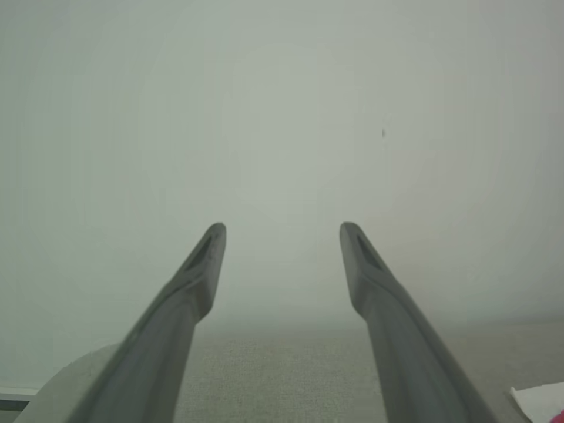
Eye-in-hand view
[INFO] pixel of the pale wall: column 279, row 106
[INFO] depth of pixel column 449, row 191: 45 cm
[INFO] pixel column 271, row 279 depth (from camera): 49 cm
